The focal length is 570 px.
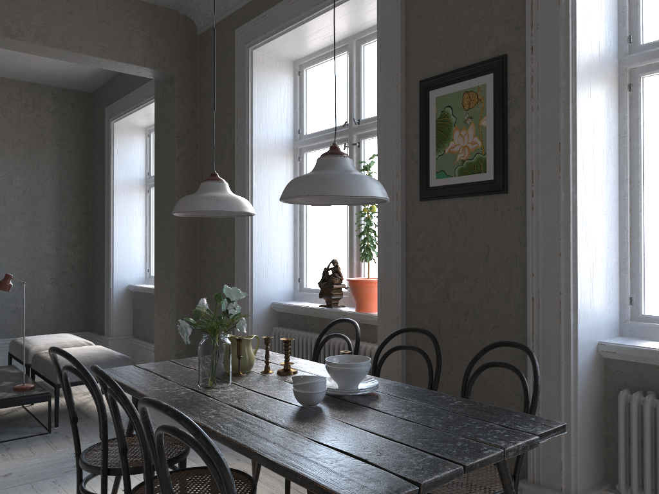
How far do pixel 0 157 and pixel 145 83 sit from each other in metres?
2.17

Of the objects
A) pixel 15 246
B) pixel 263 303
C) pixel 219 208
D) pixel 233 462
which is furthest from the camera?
pixel 15 246

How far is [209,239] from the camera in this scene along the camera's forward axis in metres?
4.71

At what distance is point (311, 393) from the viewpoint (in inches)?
78.4

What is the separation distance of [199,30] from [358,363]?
3.79 metres

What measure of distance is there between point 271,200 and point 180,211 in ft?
5.95

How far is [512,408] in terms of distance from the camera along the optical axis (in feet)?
8.20

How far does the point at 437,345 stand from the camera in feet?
8.54

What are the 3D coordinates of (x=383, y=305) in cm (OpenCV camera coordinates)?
(16, 32, 308)

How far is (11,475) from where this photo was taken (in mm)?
3263

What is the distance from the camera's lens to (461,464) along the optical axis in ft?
4.89

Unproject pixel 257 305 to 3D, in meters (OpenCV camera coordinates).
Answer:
(-0.71, 0.43, 4.20)

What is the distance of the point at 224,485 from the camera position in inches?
52.3

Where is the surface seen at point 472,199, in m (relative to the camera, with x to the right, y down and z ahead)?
(0.55, -0.22, 2.67)

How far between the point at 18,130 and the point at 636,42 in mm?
6660

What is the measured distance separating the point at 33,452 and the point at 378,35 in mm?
3343

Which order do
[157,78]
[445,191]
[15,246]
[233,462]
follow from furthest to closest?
[15,246] → [157,78] → [233,462] → [445,191]

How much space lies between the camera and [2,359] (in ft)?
21.4

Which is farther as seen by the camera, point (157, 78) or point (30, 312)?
point (30, 312)

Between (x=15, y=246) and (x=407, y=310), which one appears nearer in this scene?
(x=407, y=310)

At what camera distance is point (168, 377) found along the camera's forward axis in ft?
8.27

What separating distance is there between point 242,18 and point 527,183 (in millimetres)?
2878

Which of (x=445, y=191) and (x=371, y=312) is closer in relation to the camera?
(x=445, y=191)
